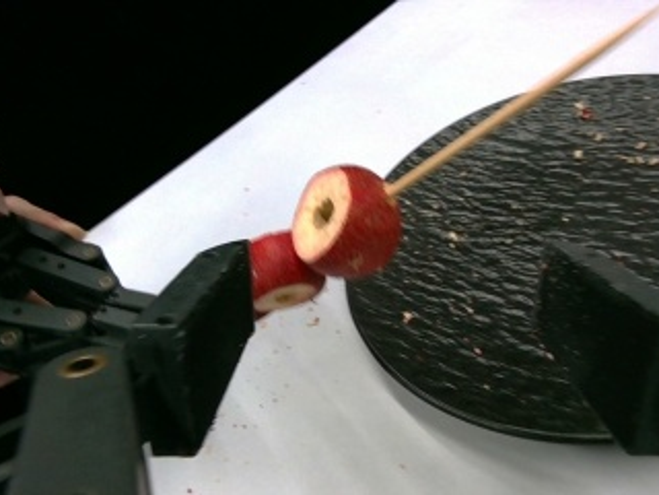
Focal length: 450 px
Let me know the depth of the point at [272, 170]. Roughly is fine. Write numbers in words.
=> Forty-one centimetres
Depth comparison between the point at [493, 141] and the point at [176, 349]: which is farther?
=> The point at [493, 141]
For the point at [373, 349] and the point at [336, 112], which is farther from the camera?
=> The point at [336, 112]
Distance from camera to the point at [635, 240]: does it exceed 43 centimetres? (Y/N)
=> N
